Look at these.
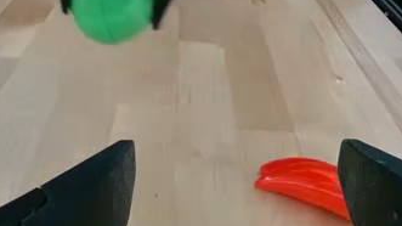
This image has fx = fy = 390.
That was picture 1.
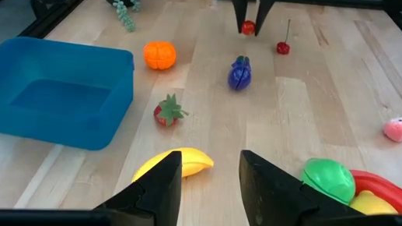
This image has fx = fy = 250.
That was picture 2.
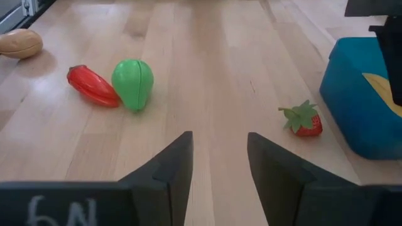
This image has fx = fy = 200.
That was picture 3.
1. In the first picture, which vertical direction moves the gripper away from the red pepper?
Up.
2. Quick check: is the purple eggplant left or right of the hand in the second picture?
Right.
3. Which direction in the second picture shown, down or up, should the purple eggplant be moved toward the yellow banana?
Down.
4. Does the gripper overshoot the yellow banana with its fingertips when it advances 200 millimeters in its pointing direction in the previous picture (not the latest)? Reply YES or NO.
YES.
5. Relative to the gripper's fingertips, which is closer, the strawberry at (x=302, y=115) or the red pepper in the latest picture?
The strawberry.
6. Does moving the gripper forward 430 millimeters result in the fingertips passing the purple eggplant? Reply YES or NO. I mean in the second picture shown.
YES.
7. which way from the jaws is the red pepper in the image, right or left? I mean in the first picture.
Right.
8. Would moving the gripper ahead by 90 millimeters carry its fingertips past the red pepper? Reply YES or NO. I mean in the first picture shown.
NO.
